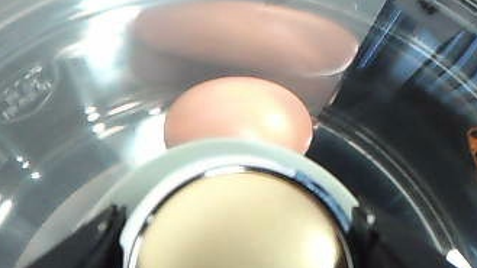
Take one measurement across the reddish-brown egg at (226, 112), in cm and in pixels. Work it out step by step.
Physical span ≈ 5.0 cm
Edge pixels: (168, 110), (311, 116)
Span in the image = √((311 − 168)² + (116 − 110)²) = 143 px
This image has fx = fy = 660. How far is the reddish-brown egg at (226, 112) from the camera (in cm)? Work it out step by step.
Distance = focal length × physical span / span in the image = 660 × 5.0 / 143 = 23.1 cm
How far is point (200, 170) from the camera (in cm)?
11.4
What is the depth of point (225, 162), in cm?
11.5
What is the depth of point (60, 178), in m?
0.242
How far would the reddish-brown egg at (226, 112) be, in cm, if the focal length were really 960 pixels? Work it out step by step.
Distance = focal length × physical span / span in the image = 960 × 5.0 / 143 = 33.6 cm
